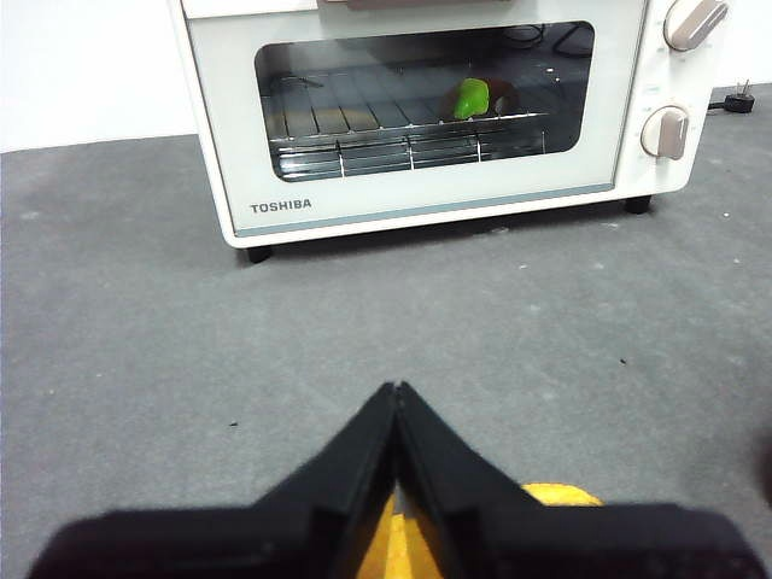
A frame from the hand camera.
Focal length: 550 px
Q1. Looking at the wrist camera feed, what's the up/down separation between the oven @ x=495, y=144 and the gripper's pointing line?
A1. 1.2 inches up

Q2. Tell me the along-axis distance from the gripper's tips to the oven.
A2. 11.8 inches

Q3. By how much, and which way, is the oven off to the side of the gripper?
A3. 2.8 inches to the right

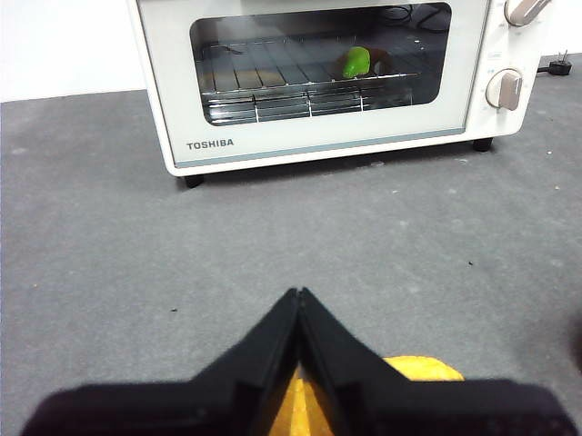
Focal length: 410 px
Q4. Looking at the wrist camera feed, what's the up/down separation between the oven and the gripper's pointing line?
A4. 1.8 inches up

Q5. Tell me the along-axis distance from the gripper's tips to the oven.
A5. 11.3 inches

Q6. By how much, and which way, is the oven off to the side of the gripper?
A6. 1.1 inches to the right

